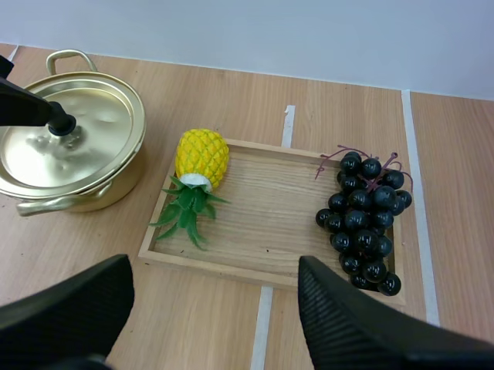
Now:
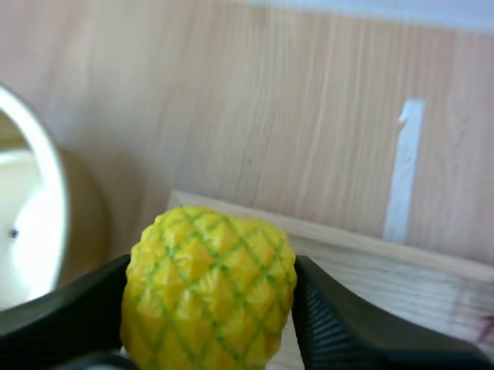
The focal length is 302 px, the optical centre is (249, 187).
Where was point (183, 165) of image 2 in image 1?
[183, 132]
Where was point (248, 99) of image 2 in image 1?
[216, 105]
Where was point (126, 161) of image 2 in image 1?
[154, 131]
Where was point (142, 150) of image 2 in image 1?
[162, 127]
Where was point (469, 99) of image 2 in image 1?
[314, 104]
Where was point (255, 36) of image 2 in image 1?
[218, 81]
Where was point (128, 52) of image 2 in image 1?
[154, 87]
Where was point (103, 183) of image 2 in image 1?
hidden
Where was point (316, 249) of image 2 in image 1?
[248, 157]
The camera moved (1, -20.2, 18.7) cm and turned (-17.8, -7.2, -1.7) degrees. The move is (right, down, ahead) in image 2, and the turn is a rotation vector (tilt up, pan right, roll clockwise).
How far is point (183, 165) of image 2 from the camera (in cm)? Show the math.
Match in image 1: (183, 132)
Lens distortion: small
Without the rotation = (183, 132) rotated by (17.8, 7.2, 1.7) degrees = (220, 26)
Disparity in y = 26 - 165 = -139 px
Pixels from centre = 26 - 187 = -161 px
Depth = (focal length * move down - pixels from centre * move ahead) / disparity = (302 * (-20.2) - (-161) * 18.7) / (-139) = (-6100.4 - (-3010.7)) / (-139) = -3089.7 / (-139) = 22.2 cm
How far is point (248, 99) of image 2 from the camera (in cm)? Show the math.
Match in image 1: (216, 105)
Lens distortion: small
Without the rotation = (216, 105) rotated by (17.8, 7.2, 1.7) degrees = (257, -9)
Disparity in y = -9 - 99 = -108 px
Pixels from centre = -9 - 187 = -196 px
Depth = (focal length * move down - pixels from centre * move ahead) / disparity = (302 * (-20.2) - (-196) * 18.7) / (-108) = (-6100.4 - (-3665.2)) / (-108) = -2435.2 / (-108) = 22.5 cm
